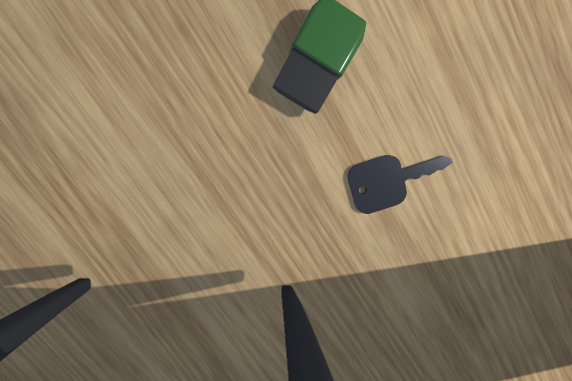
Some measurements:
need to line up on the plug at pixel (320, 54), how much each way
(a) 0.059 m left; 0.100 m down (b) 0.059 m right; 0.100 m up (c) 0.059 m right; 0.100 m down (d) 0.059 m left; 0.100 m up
(b)

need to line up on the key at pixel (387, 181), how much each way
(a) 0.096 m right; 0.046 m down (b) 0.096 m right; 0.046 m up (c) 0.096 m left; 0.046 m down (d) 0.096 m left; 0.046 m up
(b)

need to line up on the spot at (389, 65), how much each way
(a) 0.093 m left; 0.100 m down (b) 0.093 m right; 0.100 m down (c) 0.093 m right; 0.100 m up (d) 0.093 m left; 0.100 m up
(c)

